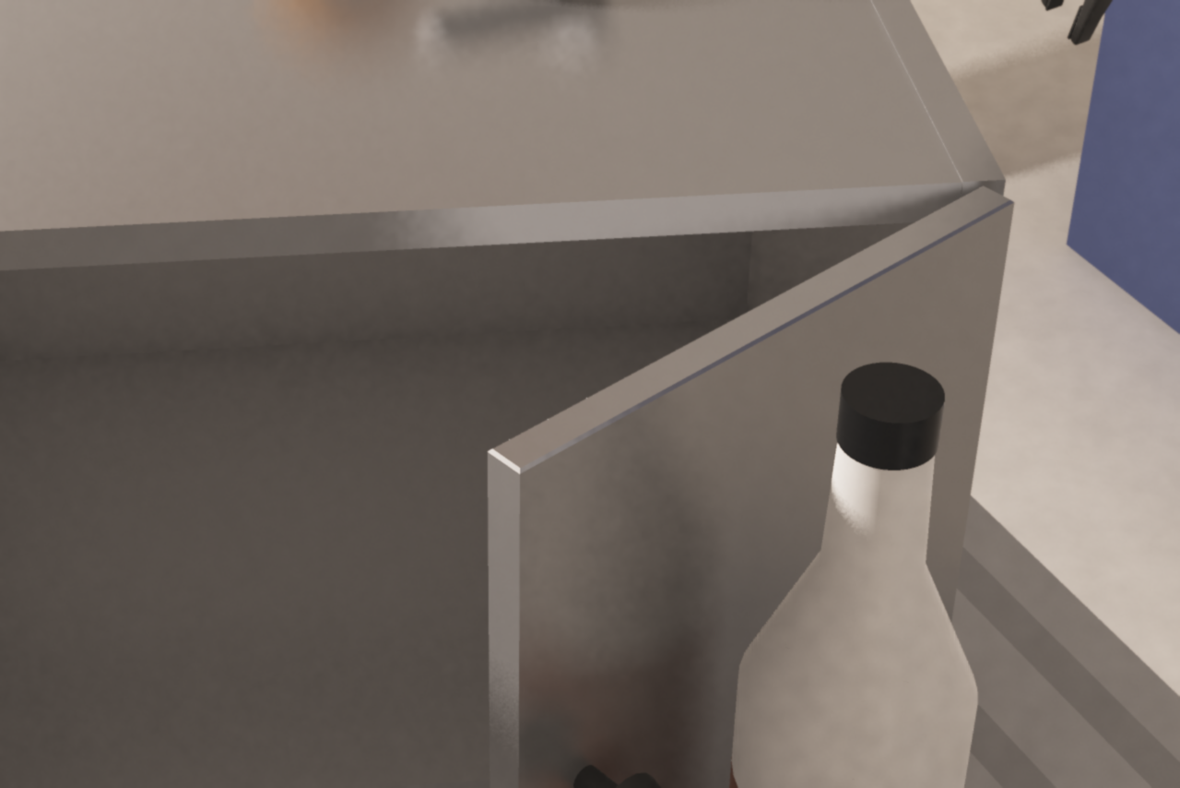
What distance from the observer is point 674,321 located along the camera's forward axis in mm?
1202

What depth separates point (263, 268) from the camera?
1.150 metres

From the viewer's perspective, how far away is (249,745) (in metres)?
0.948

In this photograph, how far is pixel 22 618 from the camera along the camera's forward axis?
1.007 metres

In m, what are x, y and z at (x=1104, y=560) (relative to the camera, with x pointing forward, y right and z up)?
(2.103, 0.468, -0.151)

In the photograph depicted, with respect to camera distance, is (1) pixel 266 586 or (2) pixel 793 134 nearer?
(2) pixel 793 134

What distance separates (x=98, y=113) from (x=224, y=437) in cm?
31.7

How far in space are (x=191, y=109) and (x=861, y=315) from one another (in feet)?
0.831

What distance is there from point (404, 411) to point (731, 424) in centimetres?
43.0

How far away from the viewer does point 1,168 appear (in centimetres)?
78.9

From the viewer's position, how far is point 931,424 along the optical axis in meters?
0.661

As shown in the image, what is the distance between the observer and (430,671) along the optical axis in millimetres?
985

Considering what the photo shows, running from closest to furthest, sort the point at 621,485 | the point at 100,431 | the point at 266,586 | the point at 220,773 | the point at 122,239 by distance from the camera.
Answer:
the point at 621,485, the point at 122,239, the point at 220,773, the point at 266,586, the point at 100,431

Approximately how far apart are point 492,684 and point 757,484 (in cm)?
10.9

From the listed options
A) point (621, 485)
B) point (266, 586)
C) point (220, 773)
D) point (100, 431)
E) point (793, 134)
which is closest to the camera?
point (621, 485)

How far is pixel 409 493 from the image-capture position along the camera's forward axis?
108.3 centimetres

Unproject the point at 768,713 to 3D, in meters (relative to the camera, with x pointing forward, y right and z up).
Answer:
(0.717, 0.055, -0.099)

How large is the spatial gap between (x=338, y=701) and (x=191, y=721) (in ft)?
0.201

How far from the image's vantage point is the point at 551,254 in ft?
3.830

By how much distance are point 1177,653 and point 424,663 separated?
1.173 metres

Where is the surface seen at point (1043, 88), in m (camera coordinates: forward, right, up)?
(2.824, 0.553, 0.373)

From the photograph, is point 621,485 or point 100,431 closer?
point 621,485

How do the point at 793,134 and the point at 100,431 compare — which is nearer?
the point at 793,134
